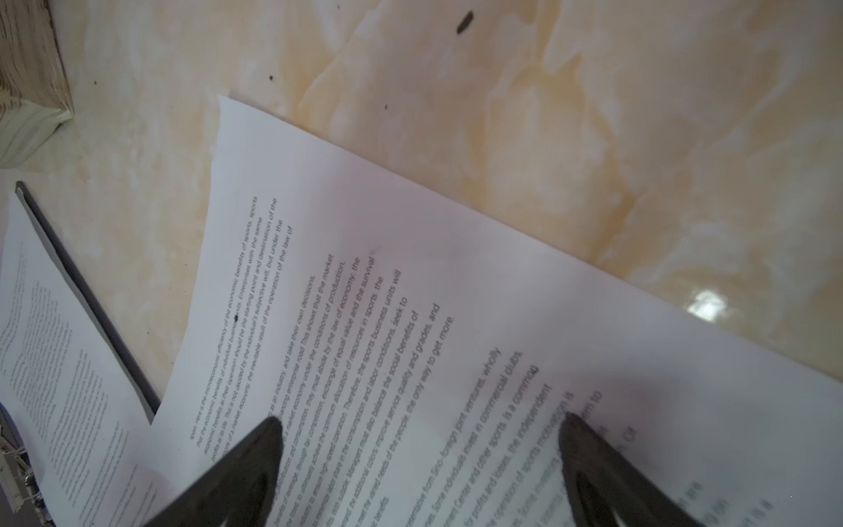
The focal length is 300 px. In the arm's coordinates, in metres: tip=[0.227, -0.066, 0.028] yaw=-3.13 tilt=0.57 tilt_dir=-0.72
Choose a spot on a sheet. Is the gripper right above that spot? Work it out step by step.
Sheet: pixel (384, 321)
Spot straight below the gripper: (437, 400)
Offset right in the image ~ -0.023 m
Offset up in the image ~ 0.026 m
Image right, in the arm's axes = (cos(yaw), sin(yaw)) = (cos(-3.13), sin(-3.13)) = (-1.000, -0.012)
Image up, in the arm's axes = (-sin(yaw), cos(yaw)) = (0.012, -1.000)
Move = offset right * image right + offset up * image up = -0.023 * (-1.000, -0.012) + 0.026 * (0.012, -1.000) = (0.023, -0.026) m
New position = tip + move = (0.227, -0.066) + (0.023, -0.026) = (0.250, -0.092) m
Length of the move = sqrt(0.023**2 + (-0.026)**2) = 0.035 m
Lined up (within 0.02 m)? 0.035 >= 0.02, so no
